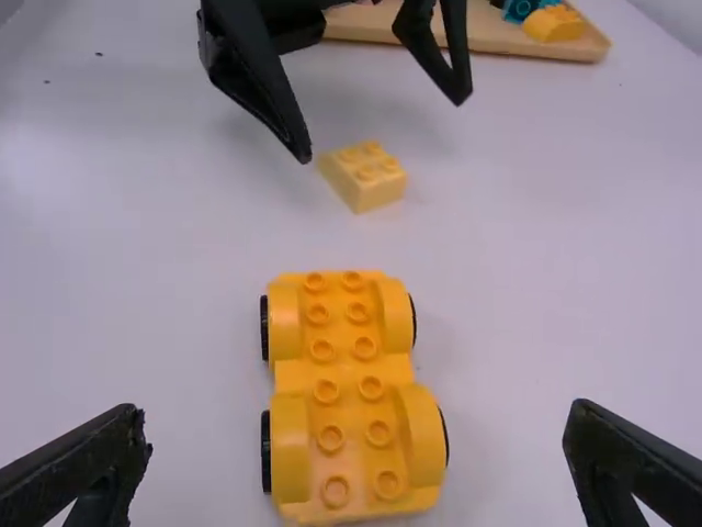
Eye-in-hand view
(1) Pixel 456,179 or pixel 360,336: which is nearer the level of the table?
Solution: pixel 456,179
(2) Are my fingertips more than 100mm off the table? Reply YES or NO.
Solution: NO
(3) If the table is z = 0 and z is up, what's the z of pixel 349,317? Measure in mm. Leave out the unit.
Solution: 25
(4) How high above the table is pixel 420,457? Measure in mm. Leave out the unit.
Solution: 27
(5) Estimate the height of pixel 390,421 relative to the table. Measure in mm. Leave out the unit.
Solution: 22
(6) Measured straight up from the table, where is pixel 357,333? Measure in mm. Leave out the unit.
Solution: 22
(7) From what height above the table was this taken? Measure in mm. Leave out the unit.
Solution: 165
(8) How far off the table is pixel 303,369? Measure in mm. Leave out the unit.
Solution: 22
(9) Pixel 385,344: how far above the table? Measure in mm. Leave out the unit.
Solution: 23
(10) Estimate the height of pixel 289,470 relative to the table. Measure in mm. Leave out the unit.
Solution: 28
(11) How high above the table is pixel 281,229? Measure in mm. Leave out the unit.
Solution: 0
